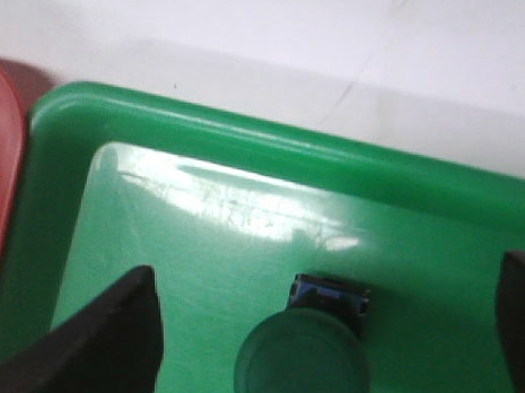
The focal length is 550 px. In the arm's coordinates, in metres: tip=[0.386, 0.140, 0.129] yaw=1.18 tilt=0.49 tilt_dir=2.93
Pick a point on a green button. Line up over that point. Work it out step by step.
Green button: pixel (302, 374)
Spot straight below the gripper: (361, 261)
Offset right in the picture ≈ -0.014 m
Offset up in the picture ≈ -0.024 m
Picture right, in the arm's axes = (cos(yaw), sin(yaw)) = (cos(1.18), sin(1.18)) = (0.381, 0.925)
Picture up, in the arm's axes = (-sin(yaw), cos(yaw)) = (-0.925, 0.381)
Move = offset right × picture right + offset up × picture up = -0.014 × (0.381, 0.925) + (-0.024) × (-0.925, 0.381) = (0.017, -0.022) m
Goal = tip + move = (0.386, 0.140) + (0.017, -0.022) = (0.403, 0.118) m
Length of the move = √(0.017² + (-0.022)²) = 0.028 m
Lined up before moving (within 0.02 m)? 0.028 ≥ 0.02, so no
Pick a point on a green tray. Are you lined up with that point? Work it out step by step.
Green tray: pixel (234, 202)
Spot straight below the gripper: (361, 261)
Offset right in the picture ≈ -0.053 m
Offset up in the picture ≈ 0.026 m
Picture right, in the arm's axes = (cos(yaw), sin(yaw)) = (cos(1.18), sin(1.18)) = (0.381, 0.925)
Picture up, in the arm's axes = (-sin(yaw), cos(yaw)) = (-0.925, 0.381)
Move = offset right × picture right + offset up × picture up = -0.053 × (0.381, 0.925) + 0.026 × (-0.925, 0.381) = (-0.044, -0.039) m
Goal = tip + move = (0.386, 0.140) + (-0.044, -0.039) = (0.342, 0.101) m
Length of the move = √((-0.044)² + (-0.039)²) = 0.059 m
Lined up (within 0.02 m)? 0.059 ≥ 0.02, so no
